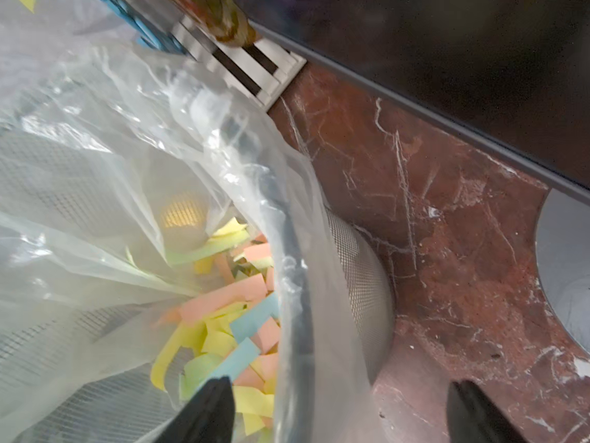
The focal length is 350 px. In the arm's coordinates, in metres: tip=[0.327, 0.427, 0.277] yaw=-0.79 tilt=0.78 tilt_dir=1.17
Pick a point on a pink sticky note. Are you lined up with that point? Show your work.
Pink sticky note: at (250, 288)
Spot straight below the gripper: (352, 383)
Offset right in the image ~ -0.154 m
Offset up in the image ~ 0.024 m
Image right, in the arm's axes = (cos(yaw), sin(yaw)) = (cos(-0.79), sin(-0.79)) = (0.704, -0.710)
Image up, in the arm's axes = (-sin(yaw), cos(yaw)) = (0.710, 0.704)
Move = offset right * image right + offset up * image up = -0.154 * (0.704, -0.710) + 0.024 * (0.710, 0.704) = (-0.091, 0.126) m
New position = tip + move = (0.327, 0.427) + (-0.091, 0.126) = (0.236, 0.553) m
Distance to move = sqrt((-0.091)**2 + 0.126**2) = 0.155 m
Lined up (within 0.02 m)? 0.155 >= 0.02, so no
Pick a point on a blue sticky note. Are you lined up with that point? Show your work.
Blue sticky note: at (246, 325)
Spot straight below the gripper: (352, 383)
Offset right in the image ~ -0.157 m
Offset up in the image ~ -0.005 m (as if seen from straight overhead; perspective puts the point's pixel above the landing spot)
Image right, in the arm's axes = (cos(yaw), sin(yaw)) = (cos(-0.79), sin(-0.79)) = (0.704, -0.710)
Image up, in the arm's axes = (-sin(yaw), cos(yaw)) = (0.710, 0.704)
Move = offset right * image right + offset up * image up = -0.157 * (0.704, -0.710) + (-0.005) * (0.710, 0.704) = (-0.114, 0.108) m
New position = tip + move = (0.327, 0.427) + (-0.114, 0.108) = (0.213, 0.535) m
Distance to move = sqrt((-0.114)**2 + 0.108**2) = 0.157 m
Lined up (within 0.02 m)? 0.157 >= 0.02, so no
